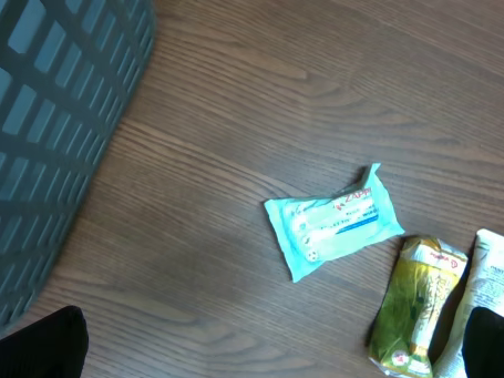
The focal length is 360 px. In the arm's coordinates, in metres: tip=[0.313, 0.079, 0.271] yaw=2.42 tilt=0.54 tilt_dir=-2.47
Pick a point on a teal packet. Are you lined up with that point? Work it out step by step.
Teal packet: at (326, 227)
Going straight down, the gripper lands at: (240, 254)
Error right in the image ≈ 0.082 m
Error up in the image ≈ 0.028 m
Image right, in the arm's axes = (cos(yaw), sin(yaw)) = (cos(2.42), sin(2.42)) = (-0.751, 0.661)
Image up, in the arm's axes = (-sin(yaw), cos(yaw)) = (-0.661, -0.751)
Move = error right * image right + error up * image up = 0.082 * (-0.751, 0.661) + 0.028 * (-0.661, -0.751) = (-0.080, 0.033) m
Goal = tip + move = (0.313, 0.079) + (-0.080, 0.033) = (0.233, 0.112) m
Length of the move = sqrt((-0.080)^2 + 0.033^2) = 0.087 m
Lined up (within 0.02 m)? 0.087 >= 0.02, so no
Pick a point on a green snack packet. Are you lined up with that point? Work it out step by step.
Green snack packet: at (431, 264)
Going straight down, the gripper lands at: (240, 254)
Error right in the image ≈ 0.182 m
Error up in the image ≈ -0.007 m
Image right, in the arm's axes = (cos(yaw), sin(yaw)) = (cos(2.42), sin(2.42)) = (-0.751, 0.661)
Image up, in the arm's axes = (-sin(yaw), cos(yaw)) = (-0.661, -0.751)
Move = error right * image right + error up * image up = 0.182 * (-0.751, 0.661) + (-0.007) * (-0.661, -0.751) = (-0.132, 0.126) m
Goal = tip + move = (0.313, 0.079) + (-0.132, 0.126) = (0.181, 0.205) m
Length of the move = sqrt((-0.132)^2 + 0.126^2) = 0.182 m
Lined up (within 0.02 m)? 0.182 >= 0.02, so no
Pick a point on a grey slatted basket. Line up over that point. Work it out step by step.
Grey slatted basket: at (30, 64)
Going straight down, the gripper lands at: (240, 254)
Error right in the image ≈ -0.110 m
Error up in the image ≈ 0.107 m
Image right, in the arm's axes = (cos(yaw), sin(yaw)) = (cos(2.42), sin(2.42)) = (-0.751, 0.661)
Image up, in the arm's axes = (-sin(yaw), cos(yaw)) = (-0.661, -0.751)
Move = error right * image right + error up * image up = -0.110 * (-0.751, 0.661) + 0.107 * (-0.661, -0.751) = (0.012, -0.153) m
Goal = tip + move = (0.313, 0.079) + (0.012, -0.153) = (0.325, -0.074) m
Length of the move = sqrt(0.012^2 + (-0.153)^2) = 0.153 m
Lined up before the move (within 0.02 m)? 0.153 >= 0.02, so no
